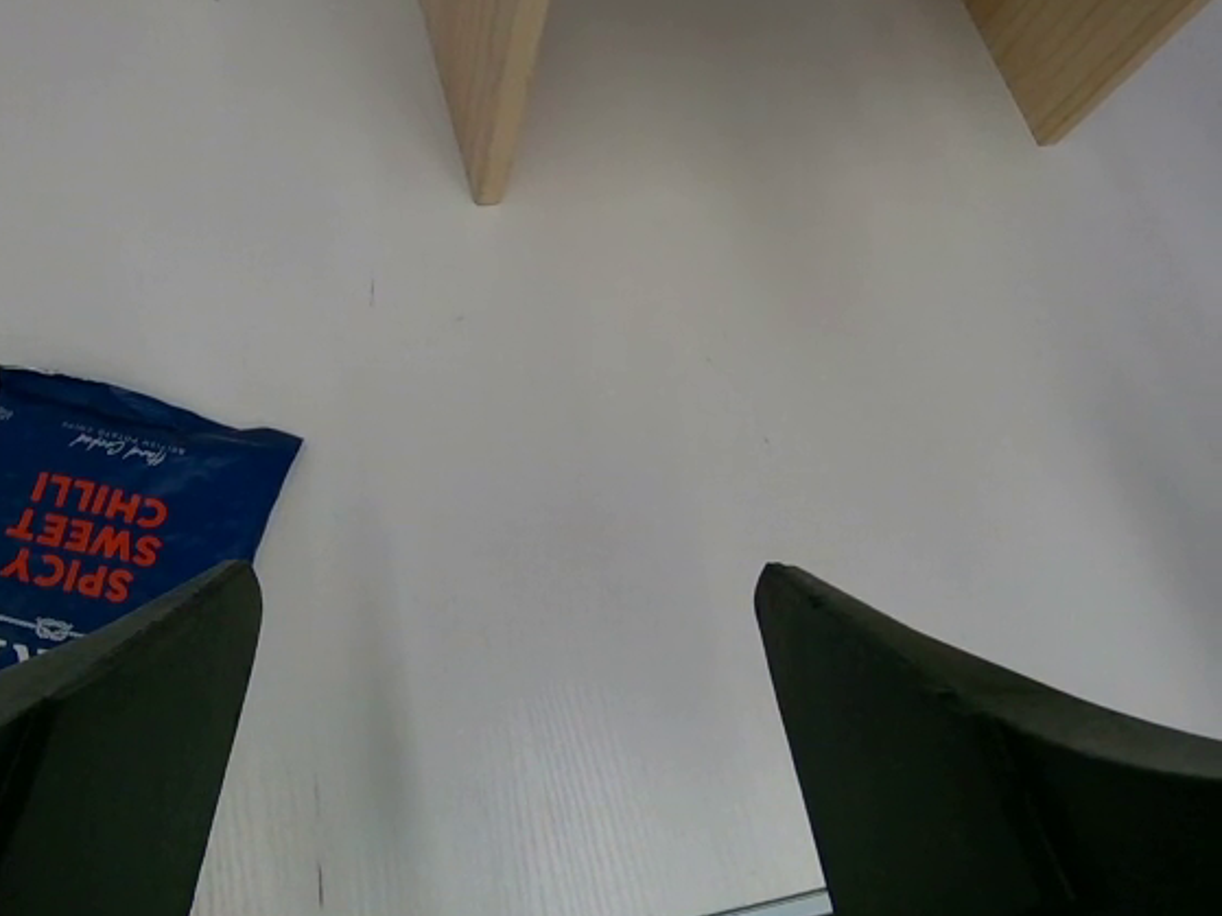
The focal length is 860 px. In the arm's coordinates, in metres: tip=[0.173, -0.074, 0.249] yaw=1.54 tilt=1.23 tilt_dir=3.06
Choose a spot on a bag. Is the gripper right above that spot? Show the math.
Bag: pixel (101, 495)
Going straight down, the gripper lands at: (428, 715)
Gap right in the picture: about -0.144 m
Gap up in the picture: about 0.084 m
Picture right, in the arm's axes = (cos(yaw), sin(yaw)) = (cos(1.54), sin(1.54)) = (0.031, 1.000)
Picture up, in the arm's axes = (-sin(yaw), cos(yaw)) = (-1.000, 0.031)
Move = gap right * picture right + gap up * picture up = -0.144 * (0.031, 1.000) + 0.084 * (-1.000, 0.031) = (-0.088, -0.141) m
New position = tip + move = (0.173, -0.074) + (-0.088, -0.141) = (0.085, -0.215) m
Length of the move = sqrt((-0.088)^2 + (-0.141)^2) = 0.166 m
Lined up (within 0.02 m)? 0.166 >= 0.02, so no
